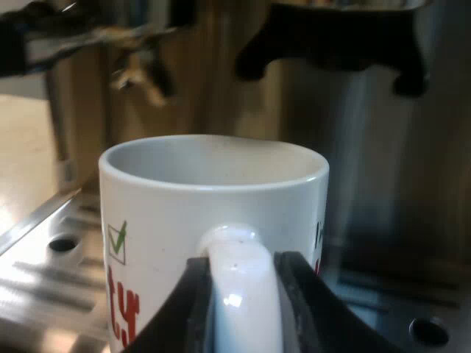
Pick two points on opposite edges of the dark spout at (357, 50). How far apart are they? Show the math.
True span ≈ 7.7 cm
Endpoints: (243, 46), (421, 53)
Apparent span = √((421 - 243)² + (53 - 46)²) = 178 px
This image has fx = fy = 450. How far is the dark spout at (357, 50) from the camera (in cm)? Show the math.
Depth = focal length × true span / apparent span = 450 × 7.7 / 178 = 19.5 cm
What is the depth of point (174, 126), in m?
0.29
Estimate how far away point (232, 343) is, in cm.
9.0
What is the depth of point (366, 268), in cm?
27.6
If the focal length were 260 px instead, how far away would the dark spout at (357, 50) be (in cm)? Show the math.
Depth = focal length × true span / apparent span = 260 × 7.7 / 178 = 11.2 cm
